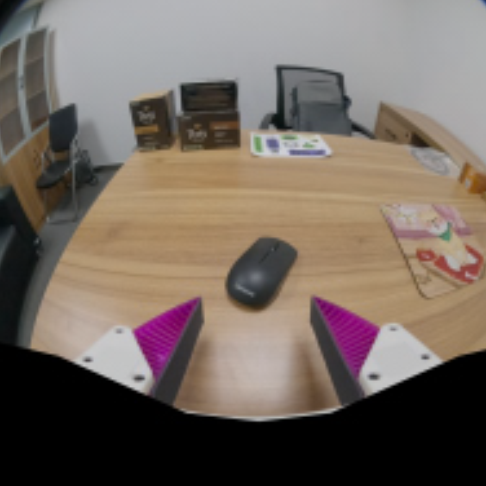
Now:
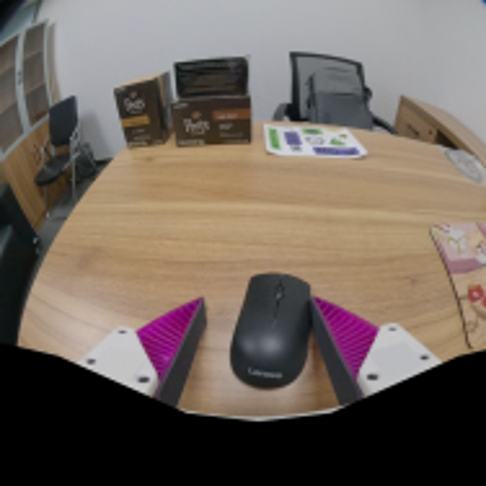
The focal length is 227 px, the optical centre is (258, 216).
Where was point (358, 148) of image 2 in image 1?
[325, 149]
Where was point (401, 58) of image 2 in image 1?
[383, 66]
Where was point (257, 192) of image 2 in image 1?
[244, 182]
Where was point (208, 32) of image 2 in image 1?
[201, 46]
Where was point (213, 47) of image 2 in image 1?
[205, 61]
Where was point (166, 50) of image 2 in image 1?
[162, 62]
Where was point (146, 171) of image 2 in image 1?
[158, 169]
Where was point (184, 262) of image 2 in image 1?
[193, 226]
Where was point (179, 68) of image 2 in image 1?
[184, 88]
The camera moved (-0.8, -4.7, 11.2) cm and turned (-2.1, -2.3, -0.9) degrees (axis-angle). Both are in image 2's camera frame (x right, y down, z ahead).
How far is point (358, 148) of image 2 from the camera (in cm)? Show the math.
Same point in image 1: (325, 149)
Lens distortion: too large to triangulate
Estimated depth: about 40.8 cm
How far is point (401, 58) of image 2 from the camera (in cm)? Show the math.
Same point in image 1: (383, 66)
Lens distortion: too large to triangulate
Estimated depth: about 108.7 cm
